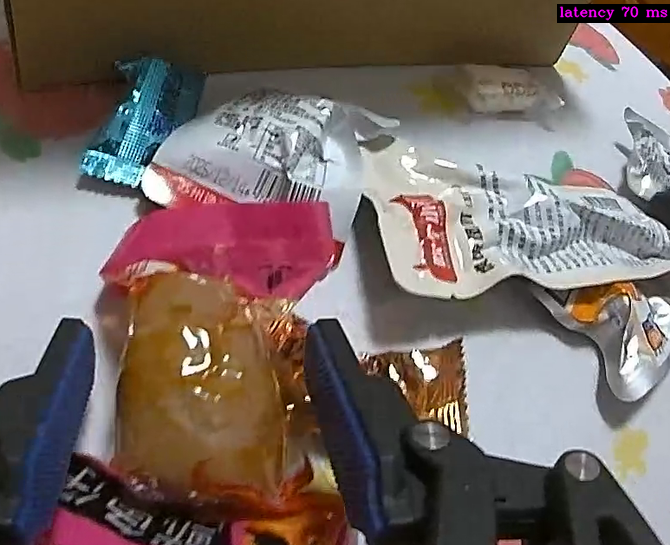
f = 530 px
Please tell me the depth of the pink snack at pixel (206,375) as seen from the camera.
10.2 centimeters
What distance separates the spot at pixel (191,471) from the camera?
9.3 centimeters
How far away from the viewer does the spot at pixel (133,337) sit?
10.5 centimeters
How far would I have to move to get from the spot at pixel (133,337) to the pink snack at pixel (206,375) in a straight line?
1.8 centimeters
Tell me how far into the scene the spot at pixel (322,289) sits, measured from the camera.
16.3 centimeters
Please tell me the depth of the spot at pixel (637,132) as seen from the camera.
25.8 centimeters
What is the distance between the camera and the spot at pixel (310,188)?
16.5 centimeters
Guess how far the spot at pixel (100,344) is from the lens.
13.1 centimeters
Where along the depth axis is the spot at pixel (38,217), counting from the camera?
14.5 centimeters
